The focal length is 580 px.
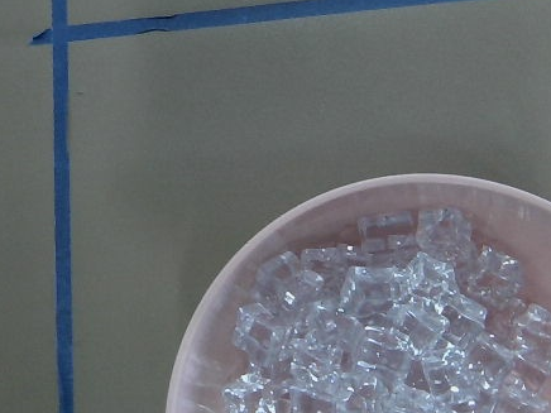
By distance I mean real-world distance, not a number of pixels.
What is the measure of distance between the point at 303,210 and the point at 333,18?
0.501ft

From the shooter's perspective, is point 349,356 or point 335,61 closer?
point 349,356

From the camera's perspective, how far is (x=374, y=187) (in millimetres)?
233

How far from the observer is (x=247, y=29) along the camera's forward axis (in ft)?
1.111

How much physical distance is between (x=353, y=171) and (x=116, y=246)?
143 mm

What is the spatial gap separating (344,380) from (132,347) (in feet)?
0.416

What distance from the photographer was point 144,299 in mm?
336

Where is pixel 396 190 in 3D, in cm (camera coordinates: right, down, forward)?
(4.8, -0.7, 23.6)

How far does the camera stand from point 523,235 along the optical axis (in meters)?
0.253

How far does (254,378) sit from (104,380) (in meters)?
0.103

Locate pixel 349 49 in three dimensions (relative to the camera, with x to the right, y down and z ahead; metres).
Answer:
(0.042, -0.090, 0.334)

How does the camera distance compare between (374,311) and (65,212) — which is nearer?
(374,311)

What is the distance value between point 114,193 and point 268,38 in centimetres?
12.9

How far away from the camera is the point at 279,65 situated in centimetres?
33.7

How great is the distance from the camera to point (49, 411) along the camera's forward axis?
1.105 feet

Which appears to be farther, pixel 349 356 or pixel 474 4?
pixel 474 4

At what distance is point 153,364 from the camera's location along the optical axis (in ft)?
1.096

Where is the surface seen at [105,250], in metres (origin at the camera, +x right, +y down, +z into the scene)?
(-0.099, 0.026, 0.339)

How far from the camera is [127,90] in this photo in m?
0.342

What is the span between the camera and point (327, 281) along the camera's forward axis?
0.914 feet

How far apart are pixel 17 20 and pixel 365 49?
21.5 centimetres
